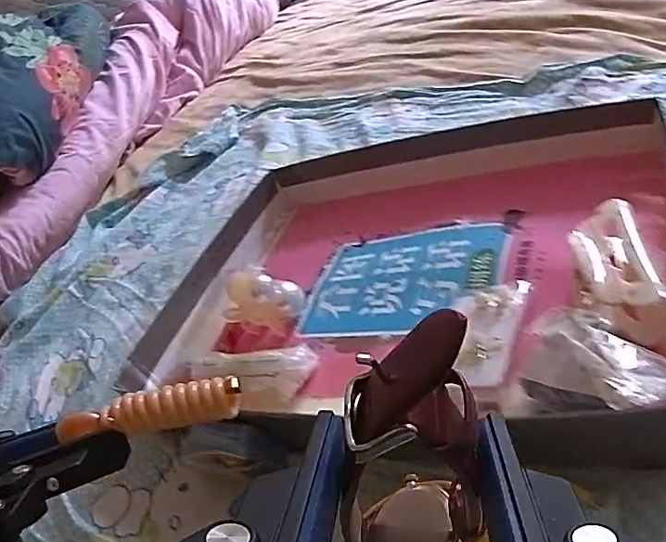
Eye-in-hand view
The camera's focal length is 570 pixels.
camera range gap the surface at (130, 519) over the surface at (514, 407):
5 centimetres
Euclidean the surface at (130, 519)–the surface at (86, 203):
62 centimetres
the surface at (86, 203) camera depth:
80 centimetres
